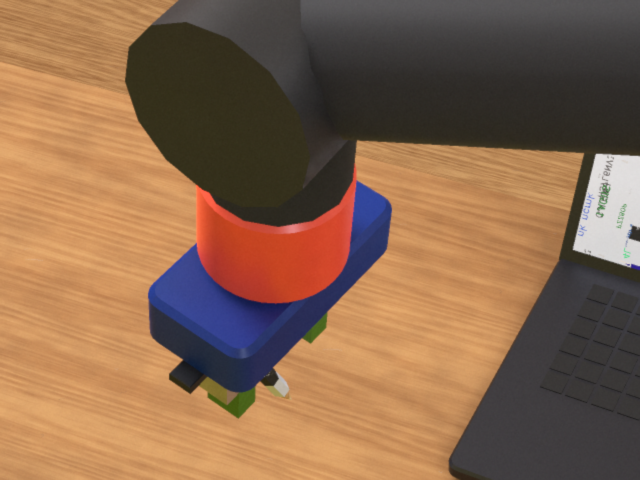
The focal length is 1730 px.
Please compute the straight-line distance between the spot at x=564, y=199 and the spot at x=174, y=395.
[1] 2253 mm [2] 3713 mm [3] 1367 mm [4] 829 mm
[3]
how far is it the spot at x=181, y=21 to the spot at x=566, y=129
[1] 48 mm [2] 269 mm [3] 85 mm [4] 151 mm
[4]
Please identify which of the spot at x=181, y=21 and the spot at x=174, y=395 is nearest the camera.
[1] the spot at x=181, y=21 [2] the spot at x=174, y=395
[1]
Which one is farther, camera-wise: the spot at x=506, y=383 or the spot at x=266, y=132?
[1] the spot at x=266, y=132 [2] the spot at x=506, y=383
[2]
What distance separates the spot at x=566, y=129 from the camera?
[1] 145 mm [2] 600 mm [3] 295 mm
[2]
For the spot at x=562, y=36 and the spot at x=564, y=199, whose distance to the camera is larger?
[1] the spot at x=564, y=199 [2] the spot at x=562, y=36
[1]
How distant is the spot at x=266, y=132 from the spot at x=562, y=36?
[1] 129 mm [2] 73 mm
[1]
